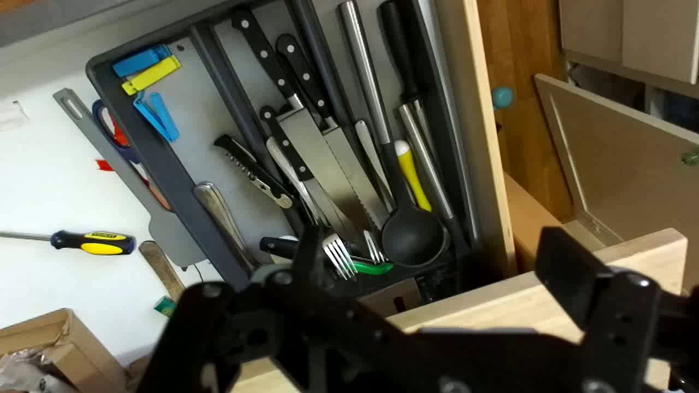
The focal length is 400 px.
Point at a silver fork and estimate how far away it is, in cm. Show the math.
Location: (333, 246)
Opposite edges: (327, 236), (350, 276)
Size in pixels = √((350 - 327)² + (276 - 236)²) = 46 px
Real size ≈ 6.4 cm
Depth = focal length · real size / size in pixels = 400 · 6.4 / 46 = 55.7 cm
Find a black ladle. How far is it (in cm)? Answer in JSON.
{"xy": [413, 238], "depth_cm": 54.7}
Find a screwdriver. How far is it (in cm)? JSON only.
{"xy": [100, 243], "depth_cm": 51.7}
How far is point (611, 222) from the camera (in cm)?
123.9
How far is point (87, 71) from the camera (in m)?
0.39
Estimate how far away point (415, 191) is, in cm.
53.2
